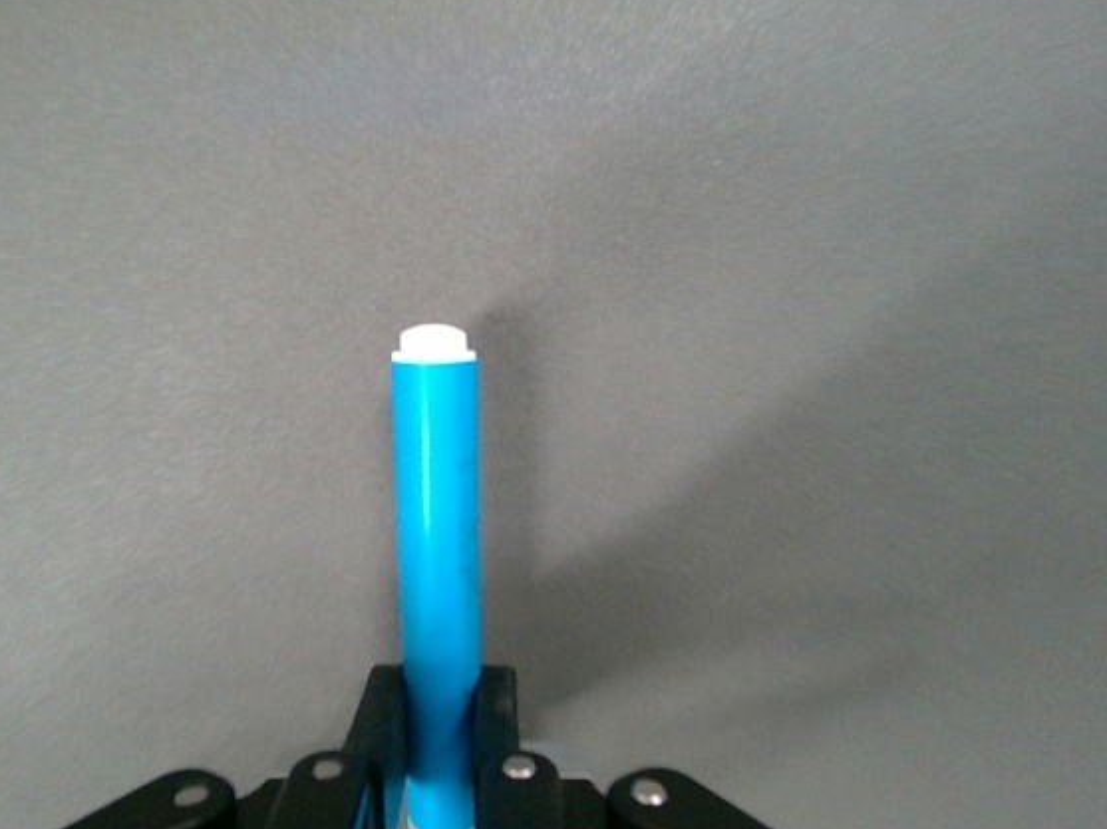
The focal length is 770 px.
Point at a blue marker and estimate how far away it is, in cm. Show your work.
Location: (436, 527)
Opposite edges: (401, 625), (482, 624)
Span in the image = sqrt((482 - 401)^2 + (625 - 624)^2) = 81 px
True span: about 1.5 cm
Distance from the camera = focal length * true span / span in the image = 770 * 1.5 / 81 = 14.3 cm
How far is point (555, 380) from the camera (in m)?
0.164
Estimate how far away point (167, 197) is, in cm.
15.9
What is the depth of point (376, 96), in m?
0.155
